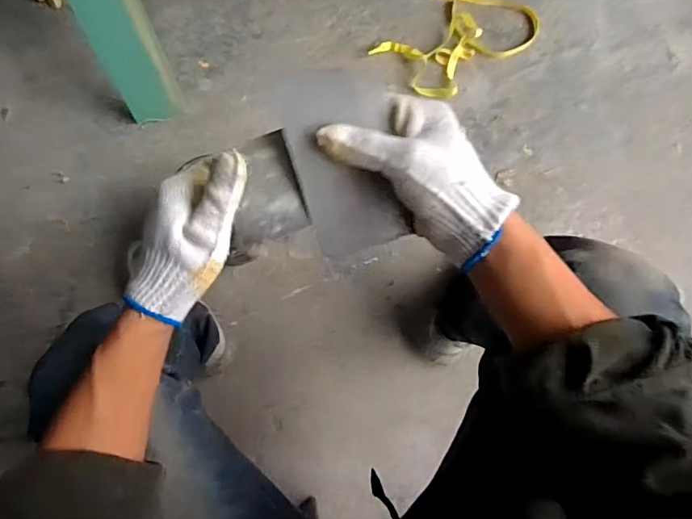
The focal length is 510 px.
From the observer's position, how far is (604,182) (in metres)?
0.93

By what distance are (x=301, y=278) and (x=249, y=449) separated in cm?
30.7

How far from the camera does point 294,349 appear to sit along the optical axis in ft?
2.95

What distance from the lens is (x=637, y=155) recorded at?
947 millimetres

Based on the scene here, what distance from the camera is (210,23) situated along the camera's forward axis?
99.1 cm

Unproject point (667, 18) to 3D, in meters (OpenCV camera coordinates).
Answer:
(0.577, -0.434, 0.984)

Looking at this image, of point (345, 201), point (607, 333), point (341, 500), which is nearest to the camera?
point (607, 333)

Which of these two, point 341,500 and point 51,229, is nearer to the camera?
point 341,500

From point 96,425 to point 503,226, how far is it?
307mm

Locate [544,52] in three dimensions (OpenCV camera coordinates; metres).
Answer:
(0.363, -0.383, 0.985)

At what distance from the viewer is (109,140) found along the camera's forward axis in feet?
3.17

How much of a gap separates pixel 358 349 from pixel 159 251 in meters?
0.60

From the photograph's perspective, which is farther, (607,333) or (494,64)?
(494,64)

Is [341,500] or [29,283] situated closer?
[341,500]

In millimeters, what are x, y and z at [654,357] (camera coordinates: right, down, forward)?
(188, 61, 331)

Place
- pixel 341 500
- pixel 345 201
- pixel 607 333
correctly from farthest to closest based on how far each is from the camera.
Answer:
pixel 341 500, pixel 345 201, pixel 607 333

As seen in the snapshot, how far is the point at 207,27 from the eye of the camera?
99.1cm

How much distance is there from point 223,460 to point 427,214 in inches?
12.34

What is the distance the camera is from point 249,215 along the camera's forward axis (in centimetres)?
36.9

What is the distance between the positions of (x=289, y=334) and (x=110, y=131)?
0.53 metres

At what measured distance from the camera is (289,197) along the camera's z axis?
37.2 centimetres

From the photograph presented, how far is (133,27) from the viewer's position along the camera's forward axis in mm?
793

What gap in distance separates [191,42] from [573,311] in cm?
92.0
